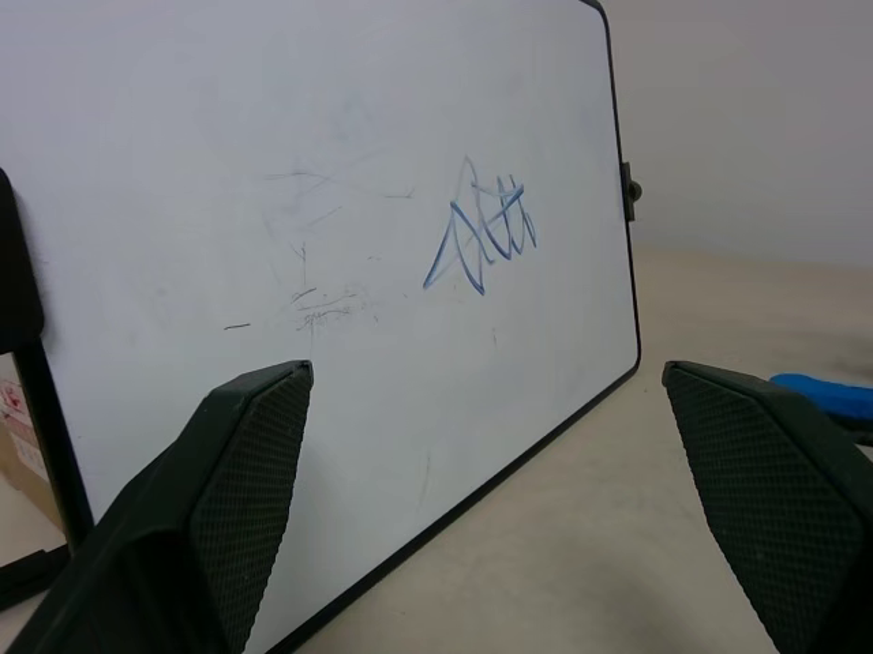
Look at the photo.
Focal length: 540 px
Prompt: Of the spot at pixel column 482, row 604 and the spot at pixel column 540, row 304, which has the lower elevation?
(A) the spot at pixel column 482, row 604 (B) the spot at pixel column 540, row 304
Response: A

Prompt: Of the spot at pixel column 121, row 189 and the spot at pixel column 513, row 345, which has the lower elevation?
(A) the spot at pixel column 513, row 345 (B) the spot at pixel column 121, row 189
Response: A

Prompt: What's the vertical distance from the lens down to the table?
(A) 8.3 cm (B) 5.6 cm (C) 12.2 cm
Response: C

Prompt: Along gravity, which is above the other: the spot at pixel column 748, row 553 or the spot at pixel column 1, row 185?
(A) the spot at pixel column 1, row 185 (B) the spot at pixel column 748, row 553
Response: A

